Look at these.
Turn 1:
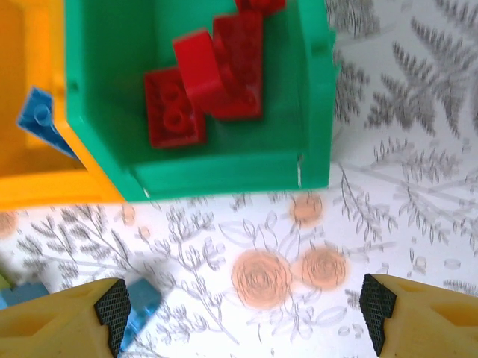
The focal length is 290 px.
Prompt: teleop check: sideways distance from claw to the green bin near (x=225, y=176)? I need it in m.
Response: 0.009 metres to the left

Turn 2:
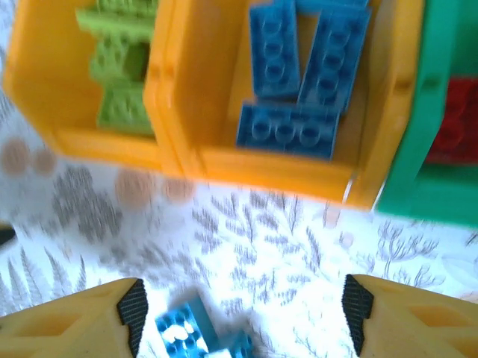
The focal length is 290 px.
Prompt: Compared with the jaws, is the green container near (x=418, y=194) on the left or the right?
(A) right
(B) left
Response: (A) right

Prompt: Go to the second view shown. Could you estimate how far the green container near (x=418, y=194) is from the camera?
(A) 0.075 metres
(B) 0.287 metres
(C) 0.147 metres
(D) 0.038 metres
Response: (C) 0.147 metres

